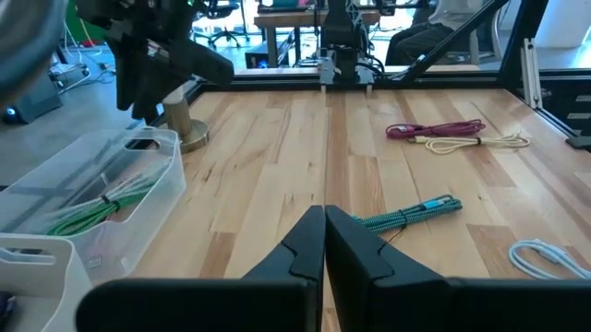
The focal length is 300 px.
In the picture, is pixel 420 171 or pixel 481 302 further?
pixel 420 171

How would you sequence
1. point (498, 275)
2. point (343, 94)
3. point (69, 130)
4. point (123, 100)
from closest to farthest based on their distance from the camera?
point (498, 275)
point (123, 100)
point (343, 94)
point (69, 130)

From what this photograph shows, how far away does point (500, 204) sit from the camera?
36.8 cm

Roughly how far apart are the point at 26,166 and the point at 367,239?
9.576ft

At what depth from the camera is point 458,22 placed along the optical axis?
1.998m

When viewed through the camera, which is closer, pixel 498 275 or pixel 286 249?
pixel 286 249

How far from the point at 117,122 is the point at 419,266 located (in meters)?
3.175

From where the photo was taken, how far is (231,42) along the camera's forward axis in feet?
15.161

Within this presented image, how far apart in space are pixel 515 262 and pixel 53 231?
0.489 metres

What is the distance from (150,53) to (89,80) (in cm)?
434.6

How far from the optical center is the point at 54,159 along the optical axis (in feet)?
1.201

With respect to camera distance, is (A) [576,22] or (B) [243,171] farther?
(A) [576,22]

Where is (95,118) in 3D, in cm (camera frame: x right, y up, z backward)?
(-193.8, 48.4, -284.3)

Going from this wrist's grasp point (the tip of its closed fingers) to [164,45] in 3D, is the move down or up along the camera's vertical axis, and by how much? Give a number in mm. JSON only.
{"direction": "up", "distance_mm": 145}

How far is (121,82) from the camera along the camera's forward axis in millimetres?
321

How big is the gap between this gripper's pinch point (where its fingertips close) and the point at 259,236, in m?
0.251

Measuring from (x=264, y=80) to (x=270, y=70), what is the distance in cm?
7.9

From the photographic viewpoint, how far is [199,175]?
1.494ft

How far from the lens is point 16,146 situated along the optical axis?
8.062ft

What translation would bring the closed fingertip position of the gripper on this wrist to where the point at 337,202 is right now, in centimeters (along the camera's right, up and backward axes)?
(4.2, -2.4, -27.9)

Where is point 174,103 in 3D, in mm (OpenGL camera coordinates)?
(-203, 108, -493)

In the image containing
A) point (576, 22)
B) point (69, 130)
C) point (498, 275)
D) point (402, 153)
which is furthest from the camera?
point (576, 22)

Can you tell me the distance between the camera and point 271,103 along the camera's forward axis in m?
0.672

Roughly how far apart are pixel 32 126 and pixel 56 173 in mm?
3249

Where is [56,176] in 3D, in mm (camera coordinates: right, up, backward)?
(-300, -10, -369)

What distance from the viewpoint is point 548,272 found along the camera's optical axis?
0.287 metres

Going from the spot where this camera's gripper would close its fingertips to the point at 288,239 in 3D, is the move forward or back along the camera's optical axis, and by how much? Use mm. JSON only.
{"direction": "back", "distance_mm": 32}
